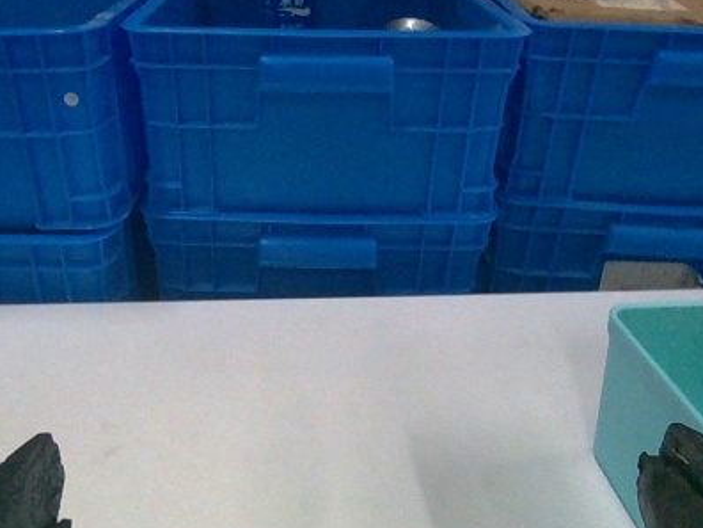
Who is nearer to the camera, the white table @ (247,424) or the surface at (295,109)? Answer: Pretty sure it's the white table @ (247,424).
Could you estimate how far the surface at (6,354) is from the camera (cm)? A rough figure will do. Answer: Estimated at 51 centimeters.
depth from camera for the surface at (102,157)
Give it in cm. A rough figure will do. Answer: Estimated at 55 centimeters.
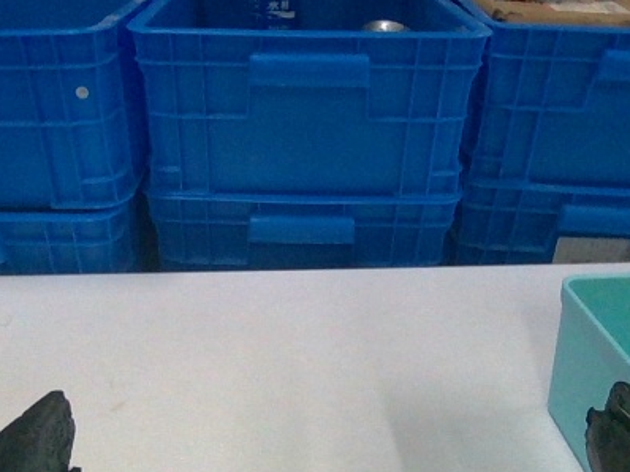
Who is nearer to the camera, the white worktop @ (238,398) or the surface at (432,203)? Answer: Pretty sure it's the white worktop @ (238,398).
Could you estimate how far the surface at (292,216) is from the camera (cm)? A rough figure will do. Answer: Estimated at 63 centimeters.
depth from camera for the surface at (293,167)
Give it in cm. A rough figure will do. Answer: Estimated at 61 centimeters.
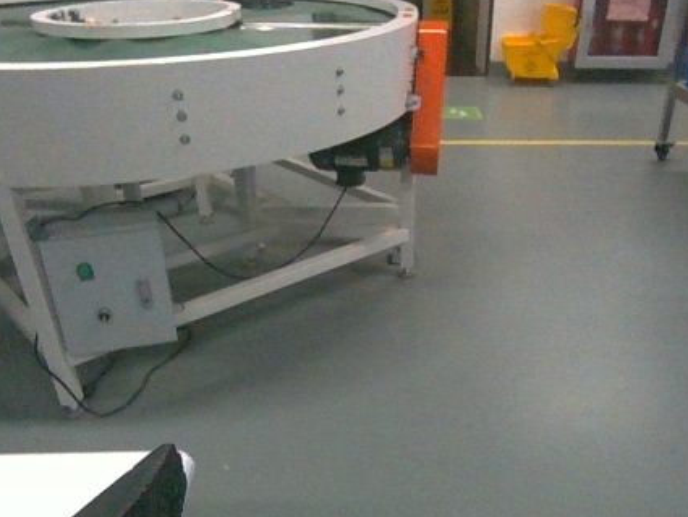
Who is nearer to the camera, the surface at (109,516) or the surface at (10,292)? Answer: Pretty sure it's the surface at (109,516).
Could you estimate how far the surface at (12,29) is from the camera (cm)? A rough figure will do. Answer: Estimated at 199 centimeters.
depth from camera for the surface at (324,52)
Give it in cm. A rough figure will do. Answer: Estimated at 150 centimeters.
